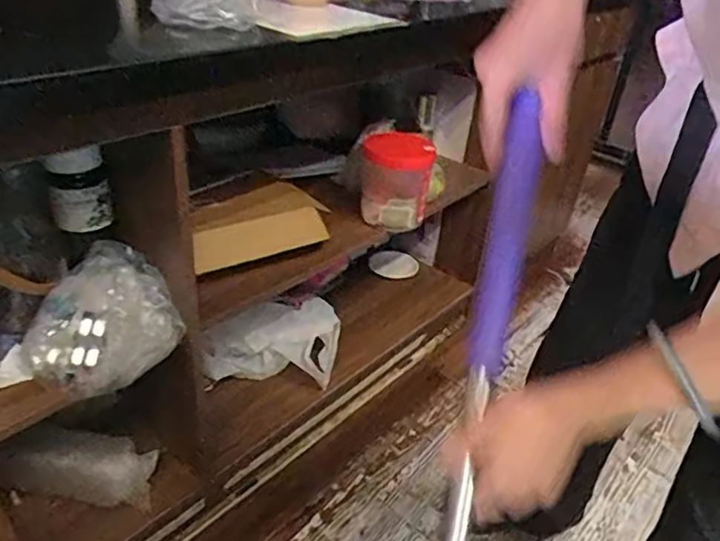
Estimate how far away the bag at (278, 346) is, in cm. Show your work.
Edge pixels: (203, 342), (338, 342)
Actual size ~ 28.4 cm
Size in pixels = 338 - 203 = 135 px
Focal length ~ 590 px
Depth = focal length * actual size / size in pixels = 590 * 28.4 / 135 = 124.1 cm
